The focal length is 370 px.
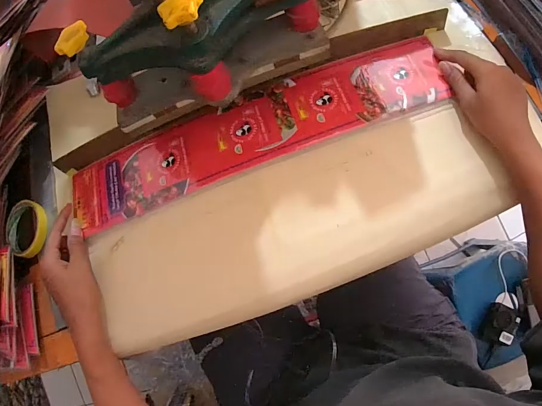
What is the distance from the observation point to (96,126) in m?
0.511

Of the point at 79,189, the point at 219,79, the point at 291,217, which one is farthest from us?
the point at 79,189

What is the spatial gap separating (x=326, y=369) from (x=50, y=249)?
1.359 feet

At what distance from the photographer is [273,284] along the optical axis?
1.327 ft

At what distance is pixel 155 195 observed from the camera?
0.452m

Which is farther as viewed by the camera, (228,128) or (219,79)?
(228,128)

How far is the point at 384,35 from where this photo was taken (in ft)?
1.451

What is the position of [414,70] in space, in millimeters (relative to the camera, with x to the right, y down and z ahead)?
(181, -173, 425)

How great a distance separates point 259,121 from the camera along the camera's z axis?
44.8 centimetres

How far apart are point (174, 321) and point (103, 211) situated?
176mm

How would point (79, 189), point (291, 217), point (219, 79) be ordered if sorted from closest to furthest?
point (219, 79) < point (291, 217) < point (79, 189)

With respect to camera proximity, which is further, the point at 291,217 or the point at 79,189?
the point at 79,189

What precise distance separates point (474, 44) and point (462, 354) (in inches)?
18.36

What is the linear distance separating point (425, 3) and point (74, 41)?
46.8cm

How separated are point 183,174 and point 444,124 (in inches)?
12.95

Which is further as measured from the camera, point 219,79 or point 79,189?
point 79,189

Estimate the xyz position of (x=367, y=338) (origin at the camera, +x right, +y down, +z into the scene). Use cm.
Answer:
(13.3, 19.5, 48.2)

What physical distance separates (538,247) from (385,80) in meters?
0.282

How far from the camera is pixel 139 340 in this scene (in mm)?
425

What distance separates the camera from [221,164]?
0.444m

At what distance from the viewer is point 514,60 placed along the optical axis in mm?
406

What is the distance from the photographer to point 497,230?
1.070 metres

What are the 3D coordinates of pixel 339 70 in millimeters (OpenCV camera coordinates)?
(85, -172, 449)
